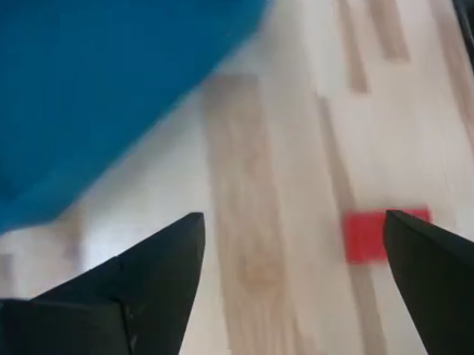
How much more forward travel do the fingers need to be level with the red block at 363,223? around 13.7 centimeters
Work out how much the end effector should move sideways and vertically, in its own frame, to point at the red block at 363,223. 6.1 centimeters right, 7.6 centimeters down
